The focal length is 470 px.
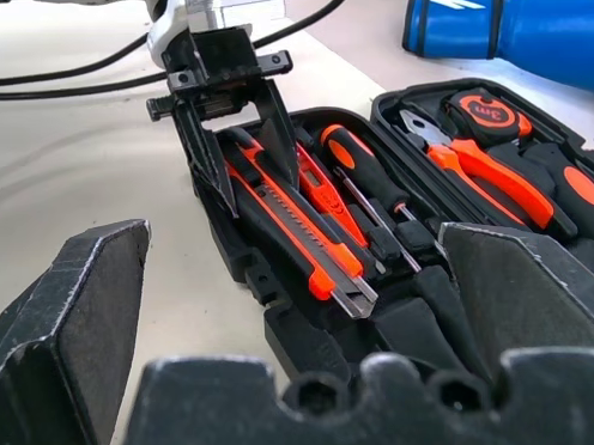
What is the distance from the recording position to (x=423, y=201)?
0.989 feet

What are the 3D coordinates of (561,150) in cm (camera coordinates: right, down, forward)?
(19.4, -5.3, 35.6)

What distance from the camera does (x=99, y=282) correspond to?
71 millimetres

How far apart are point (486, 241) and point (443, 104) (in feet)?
1.048

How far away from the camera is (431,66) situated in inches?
18.66

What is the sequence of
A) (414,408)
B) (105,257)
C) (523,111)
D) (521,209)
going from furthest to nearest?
(523,111)
(521,209)
(105,257)
(414,408)

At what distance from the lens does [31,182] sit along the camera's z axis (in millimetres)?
298

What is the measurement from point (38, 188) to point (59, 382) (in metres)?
0.277

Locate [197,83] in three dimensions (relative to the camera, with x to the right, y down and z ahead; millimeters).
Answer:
(-54, -76, 253)

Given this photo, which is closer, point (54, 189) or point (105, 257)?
point (105, 257)

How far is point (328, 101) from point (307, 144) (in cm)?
10.2

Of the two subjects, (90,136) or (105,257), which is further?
(90,136)

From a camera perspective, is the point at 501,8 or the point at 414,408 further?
the point at 501,8

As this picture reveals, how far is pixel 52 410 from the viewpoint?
0.059 metres

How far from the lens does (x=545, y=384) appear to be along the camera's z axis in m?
0.053

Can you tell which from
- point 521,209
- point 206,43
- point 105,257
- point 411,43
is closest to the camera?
point 105,257

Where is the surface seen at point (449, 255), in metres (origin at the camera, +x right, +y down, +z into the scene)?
(0.033, 0.007, 0.103)

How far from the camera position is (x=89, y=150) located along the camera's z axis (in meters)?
0.326

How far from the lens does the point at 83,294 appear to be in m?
0.065

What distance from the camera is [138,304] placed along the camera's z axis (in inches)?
3.66

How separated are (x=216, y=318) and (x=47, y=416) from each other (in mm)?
193

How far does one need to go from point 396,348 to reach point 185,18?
0.640ft

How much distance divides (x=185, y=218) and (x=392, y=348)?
14.7cm
